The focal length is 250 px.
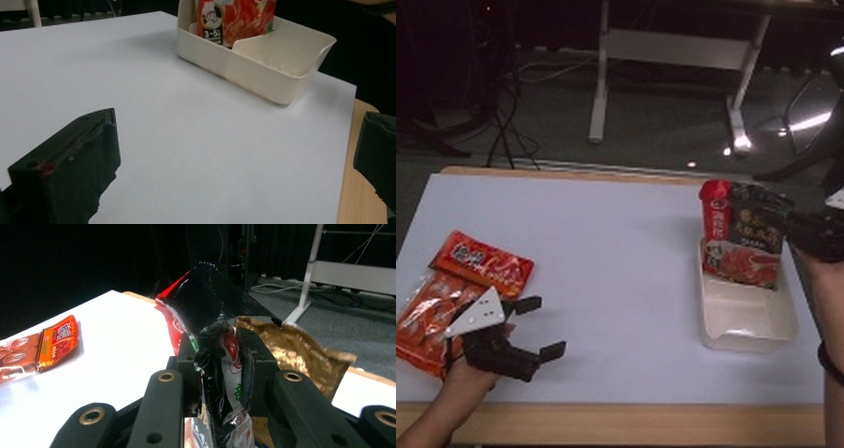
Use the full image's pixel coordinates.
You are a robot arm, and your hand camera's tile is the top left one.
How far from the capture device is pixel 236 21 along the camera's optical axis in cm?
39.0

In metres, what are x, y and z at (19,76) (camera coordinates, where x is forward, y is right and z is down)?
(0.299, -0.207, -0.041)

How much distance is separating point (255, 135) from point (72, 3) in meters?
2.480

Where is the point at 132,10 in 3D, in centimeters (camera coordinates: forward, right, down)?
(149.0, -38.5, -59.9)

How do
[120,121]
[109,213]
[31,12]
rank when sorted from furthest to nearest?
[31,12], [120,121], [109,213]

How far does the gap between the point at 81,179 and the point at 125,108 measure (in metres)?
0.222

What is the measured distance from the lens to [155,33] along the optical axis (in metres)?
0.515

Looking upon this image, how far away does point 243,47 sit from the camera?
15.76 inches

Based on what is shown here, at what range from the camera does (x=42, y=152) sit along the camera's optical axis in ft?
0.206

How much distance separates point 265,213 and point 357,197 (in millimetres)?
135

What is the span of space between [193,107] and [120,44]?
20.7 centimetres

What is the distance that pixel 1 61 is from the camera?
1.043 feet

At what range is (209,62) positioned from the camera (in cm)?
39.0

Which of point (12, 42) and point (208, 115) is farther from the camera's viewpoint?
point (12, 42)

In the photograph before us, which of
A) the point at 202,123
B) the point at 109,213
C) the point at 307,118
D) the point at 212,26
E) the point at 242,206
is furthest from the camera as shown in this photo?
the point at 212,26

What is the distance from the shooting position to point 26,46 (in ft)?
1.189

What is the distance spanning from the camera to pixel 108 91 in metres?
0.307

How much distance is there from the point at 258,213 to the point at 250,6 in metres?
0.312

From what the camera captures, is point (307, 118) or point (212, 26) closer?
point (307, 118)

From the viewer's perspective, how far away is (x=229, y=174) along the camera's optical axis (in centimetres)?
23.0

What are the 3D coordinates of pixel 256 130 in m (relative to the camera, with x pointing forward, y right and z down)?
(0.297, 0.071, 0.022)

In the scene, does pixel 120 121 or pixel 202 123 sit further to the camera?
pixel 202 123
